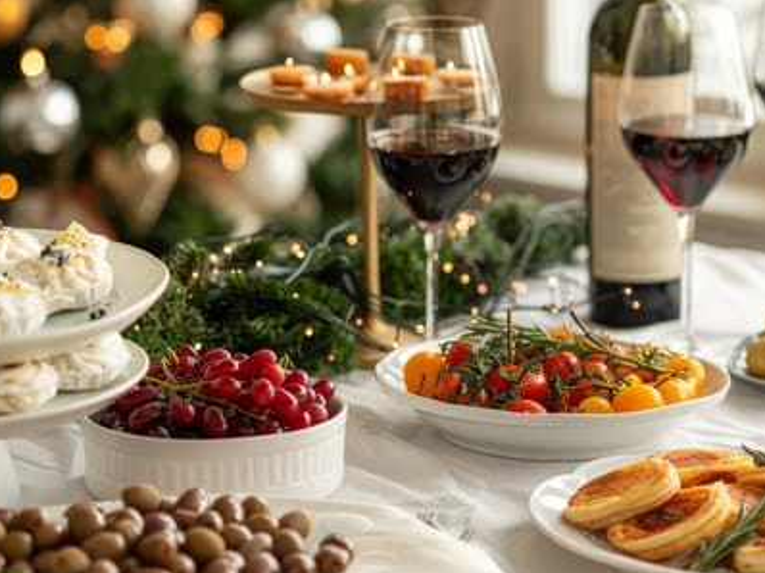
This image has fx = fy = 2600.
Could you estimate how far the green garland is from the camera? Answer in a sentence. As far as I can tell, the green garland is 6.6 feet from the camera.
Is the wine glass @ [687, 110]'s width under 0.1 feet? no
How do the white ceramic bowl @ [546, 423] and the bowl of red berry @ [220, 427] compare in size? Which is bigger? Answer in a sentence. Between the bowl of red berry @ [220, 427] and the white ceramic bowl @ [546, 423], the bigger item is the white ceramic bowl.
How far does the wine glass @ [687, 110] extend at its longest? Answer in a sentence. End to end, the wine glass @ [687, 110] spans about 0.8 feet.
